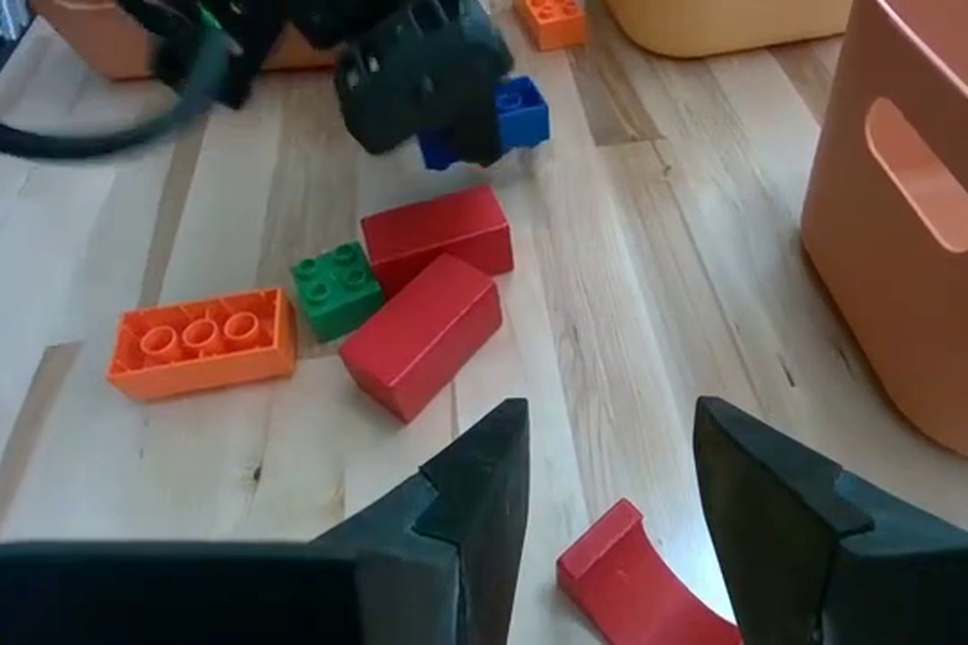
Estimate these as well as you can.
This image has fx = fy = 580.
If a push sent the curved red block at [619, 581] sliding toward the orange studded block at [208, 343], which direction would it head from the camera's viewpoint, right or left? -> left
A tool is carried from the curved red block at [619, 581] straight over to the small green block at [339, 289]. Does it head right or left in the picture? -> left
